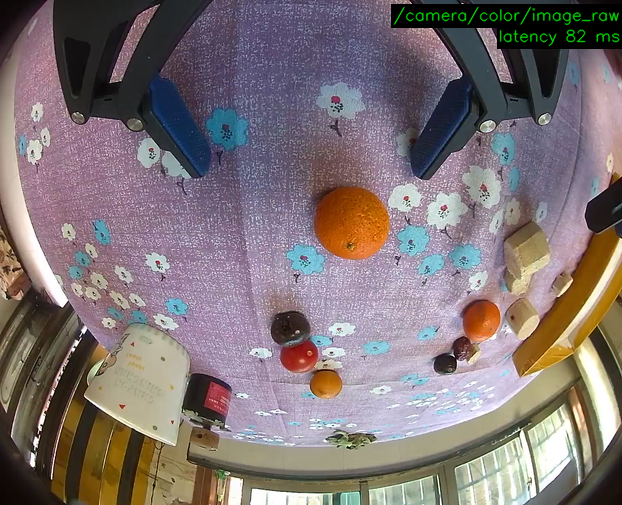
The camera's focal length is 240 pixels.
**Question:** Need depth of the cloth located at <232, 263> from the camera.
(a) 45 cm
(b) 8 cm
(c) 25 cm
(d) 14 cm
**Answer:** d

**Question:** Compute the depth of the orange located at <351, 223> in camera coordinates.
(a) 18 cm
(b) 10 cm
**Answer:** b

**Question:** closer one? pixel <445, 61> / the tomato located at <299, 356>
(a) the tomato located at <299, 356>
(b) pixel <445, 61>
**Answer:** b

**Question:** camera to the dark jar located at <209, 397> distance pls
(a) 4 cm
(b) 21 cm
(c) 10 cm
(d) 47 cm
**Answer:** b

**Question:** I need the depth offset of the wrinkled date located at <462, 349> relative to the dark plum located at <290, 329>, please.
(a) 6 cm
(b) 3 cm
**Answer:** b

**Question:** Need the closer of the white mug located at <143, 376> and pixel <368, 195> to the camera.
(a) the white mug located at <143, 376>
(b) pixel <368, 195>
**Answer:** b

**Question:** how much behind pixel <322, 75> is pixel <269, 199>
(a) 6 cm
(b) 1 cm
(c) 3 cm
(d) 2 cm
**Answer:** c

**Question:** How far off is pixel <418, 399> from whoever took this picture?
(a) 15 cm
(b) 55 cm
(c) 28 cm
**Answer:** c

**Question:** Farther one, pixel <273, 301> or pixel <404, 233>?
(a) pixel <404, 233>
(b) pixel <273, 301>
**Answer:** b

